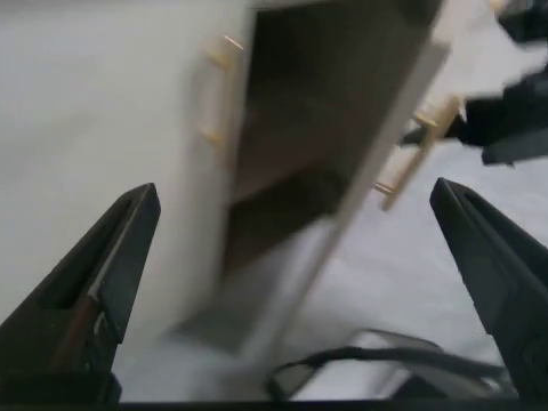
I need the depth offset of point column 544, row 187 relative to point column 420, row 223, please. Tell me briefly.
Point column 544, row 187 is farther by 8.8 inches.
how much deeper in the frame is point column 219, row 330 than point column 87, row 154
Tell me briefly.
Roughly 22.0 inches.
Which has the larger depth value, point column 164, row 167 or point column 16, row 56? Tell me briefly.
Farther: point column 164, row 167
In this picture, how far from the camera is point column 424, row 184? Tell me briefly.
About 52.1 inches from the camera.
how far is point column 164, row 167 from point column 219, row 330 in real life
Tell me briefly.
Around 22.9 inches, point to point.
